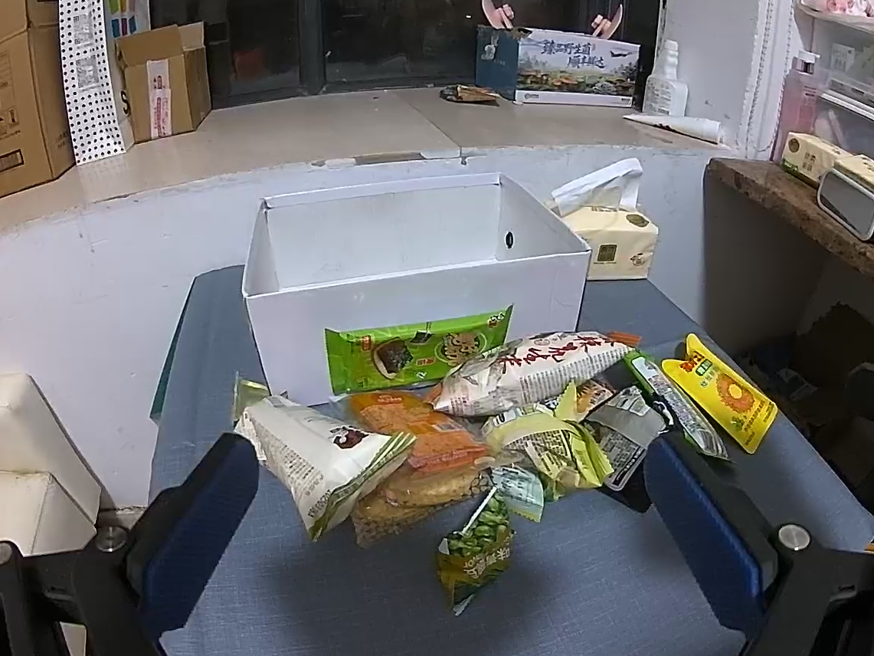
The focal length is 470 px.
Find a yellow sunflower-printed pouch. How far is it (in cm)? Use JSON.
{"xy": [721, 402], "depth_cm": 37.9}
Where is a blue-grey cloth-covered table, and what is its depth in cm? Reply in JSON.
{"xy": [387, 651], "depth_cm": 22.4}
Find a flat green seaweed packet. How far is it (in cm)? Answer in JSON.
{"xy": [418, 356], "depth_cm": 37.7}
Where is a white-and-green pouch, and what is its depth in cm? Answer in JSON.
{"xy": [326, 460], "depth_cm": 23.2}
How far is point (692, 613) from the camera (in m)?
0.236
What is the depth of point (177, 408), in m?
0.380
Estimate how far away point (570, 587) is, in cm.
26.3
